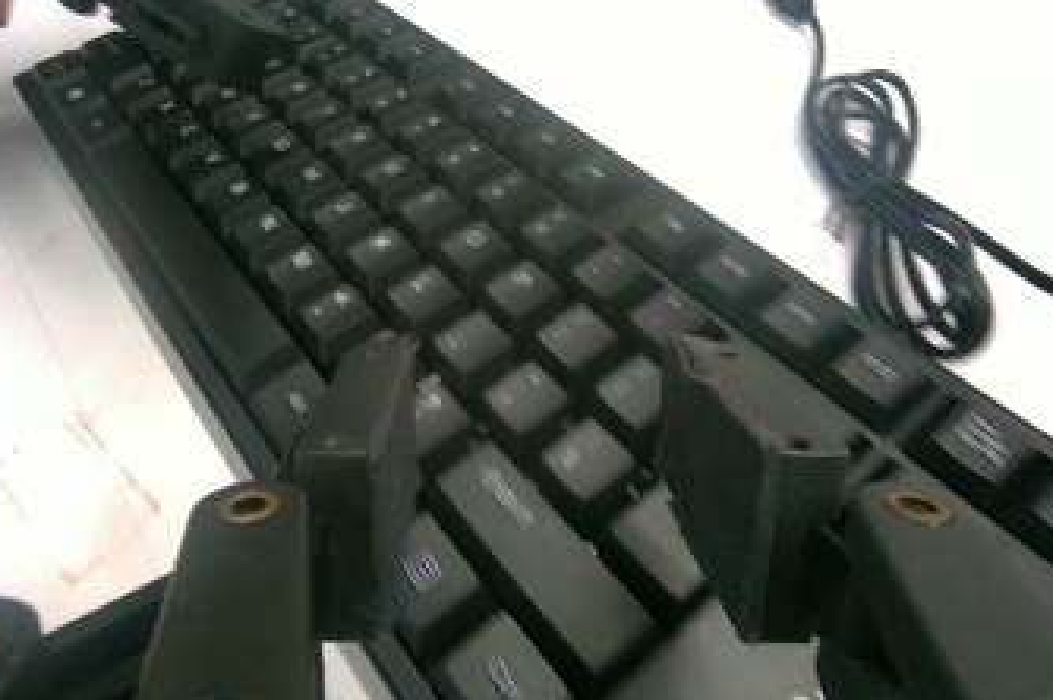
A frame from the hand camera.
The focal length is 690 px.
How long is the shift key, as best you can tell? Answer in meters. 0.045m
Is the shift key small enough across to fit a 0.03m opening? Yep
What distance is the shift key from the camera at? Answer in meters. 0.117m
